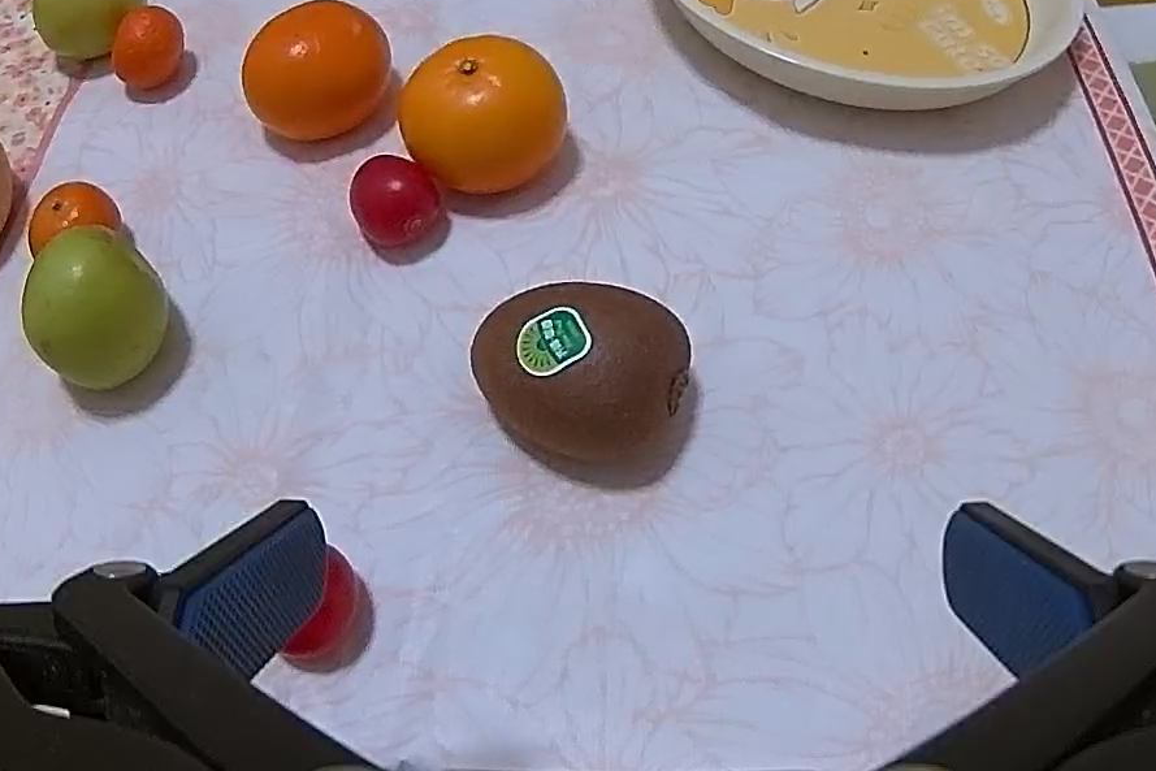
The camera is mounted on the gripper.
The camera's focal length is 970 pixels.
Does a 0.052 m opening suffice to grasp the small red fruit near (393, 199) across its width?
Yes.
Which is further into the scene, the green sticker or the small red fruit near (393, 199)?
From the camera's viewpoint, the farther of the green sticker and the small red fruit near (393, 199) is the small red fruit.
